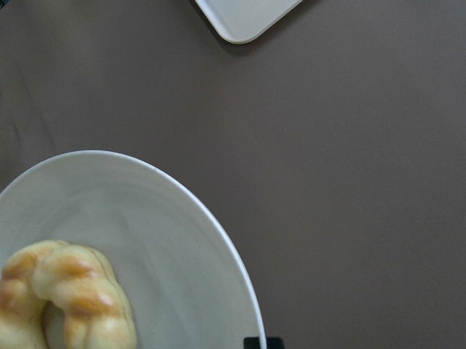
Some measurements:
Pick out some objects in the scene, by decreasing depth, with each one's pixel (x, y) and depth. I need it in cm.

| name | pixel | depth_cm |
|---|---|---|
| white plastic tray | [236, 21] | 40.6 |
| braided bread ring | [79, 281] | 18.1 |

